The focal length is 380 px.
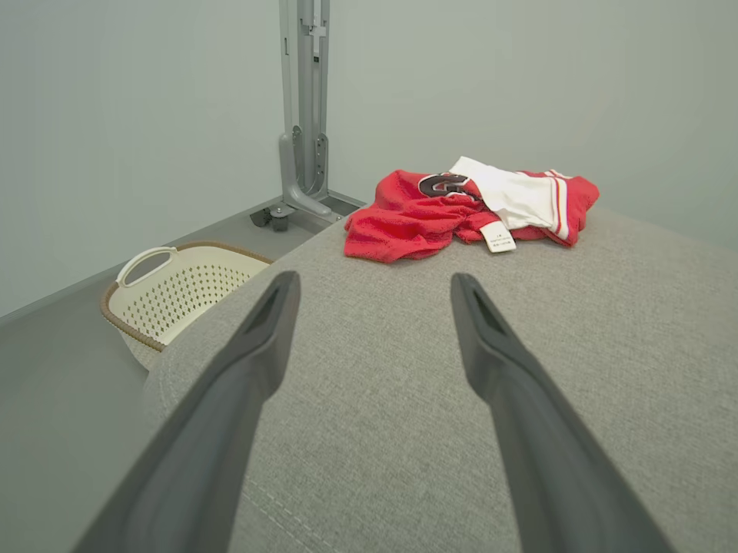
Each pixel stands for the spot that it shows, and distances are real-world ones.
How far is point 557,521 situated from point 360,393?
0.188 meters

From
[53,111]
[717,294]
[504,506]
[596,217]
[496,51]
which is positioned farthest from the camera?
[496,51]

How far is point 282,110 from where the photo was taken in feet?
2.958

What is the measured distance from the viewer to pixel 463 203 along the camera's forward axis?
0.366 metres

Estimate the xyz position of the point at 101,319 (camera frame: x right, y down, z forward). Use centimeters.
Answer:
(-50.7, 8.3, 69.7)

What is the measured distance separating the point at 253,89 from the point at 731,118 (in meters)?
0.888

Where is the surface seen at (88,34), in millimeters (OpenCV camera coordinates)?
(-429, -370, 536)

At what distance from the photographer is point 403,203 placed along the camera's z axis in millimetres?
367

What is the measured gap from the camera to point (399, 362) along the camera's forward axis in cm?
25.2

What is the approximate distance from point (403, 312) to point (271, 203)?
2.641ft

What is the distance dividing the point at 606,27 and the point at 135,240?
3.092 feet

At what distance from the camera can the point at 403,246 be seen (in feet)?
1.072

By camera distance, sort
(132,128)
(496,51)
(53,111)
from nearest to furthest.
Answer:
(53,111) < (132,128) < (496,51)

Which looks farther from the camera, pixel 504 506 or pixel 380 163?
pixel 380 163

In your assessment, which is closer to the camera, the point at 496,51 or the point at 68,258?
the point at 68,258

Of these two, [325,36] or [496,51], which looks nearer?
[496,51]

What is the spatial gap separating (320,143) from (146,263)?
0.568 metres

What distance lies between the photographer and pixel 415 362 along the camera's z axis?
0.252 m

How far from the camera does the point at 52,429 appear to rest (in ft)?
1.714

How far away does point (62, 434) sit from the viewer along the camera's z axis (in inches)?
20.50

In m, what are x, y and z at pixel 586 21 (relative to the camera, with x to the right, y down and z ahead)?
(0.373, -0.438, 0.615)

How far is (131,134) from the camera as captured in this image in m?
0.647

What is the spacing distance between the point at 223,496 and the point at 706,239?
88.7 centimetres
